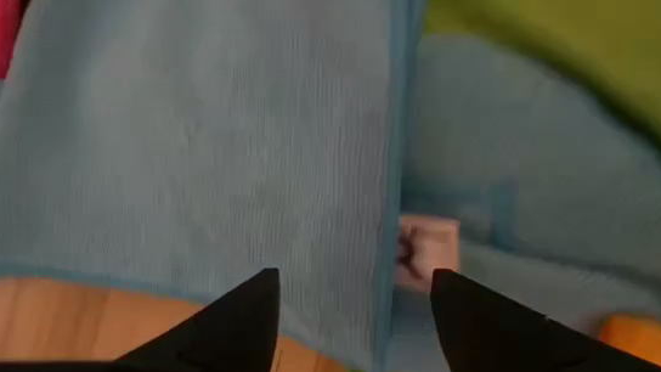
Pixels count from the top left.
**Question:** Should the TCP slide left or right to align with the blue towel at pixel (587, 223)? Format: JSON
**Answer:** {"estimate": "right"}

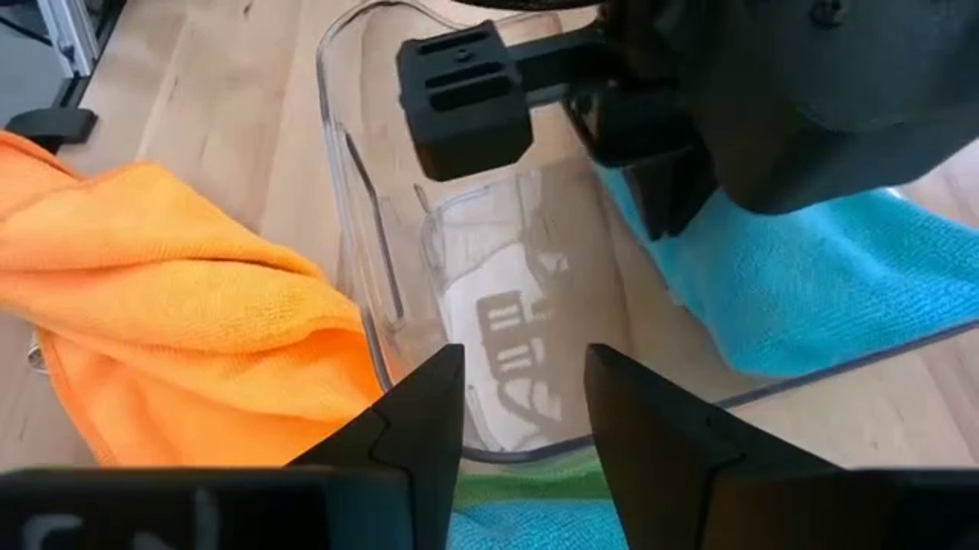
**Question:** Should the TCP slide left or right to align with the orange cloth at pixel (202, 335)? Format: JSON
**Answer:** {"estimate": "left"}

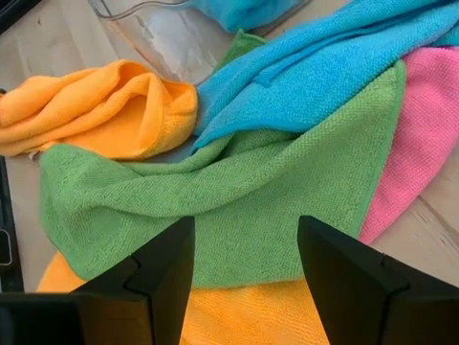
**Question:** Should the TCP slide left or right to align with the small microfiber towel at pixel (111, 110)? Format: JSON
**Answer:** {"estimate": "left"}

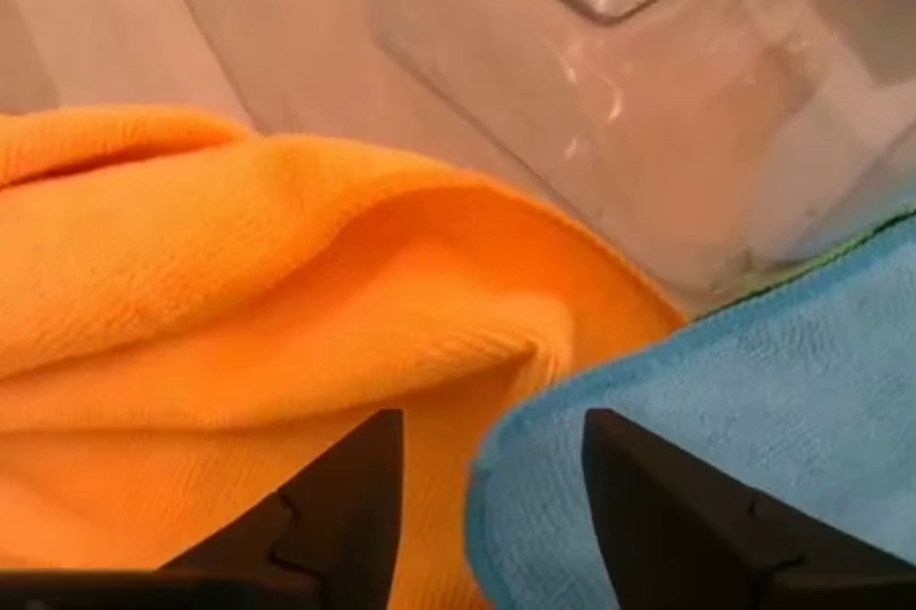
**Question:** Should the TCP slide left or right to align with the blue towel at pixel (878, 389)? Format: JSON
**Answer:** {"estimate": "right"}

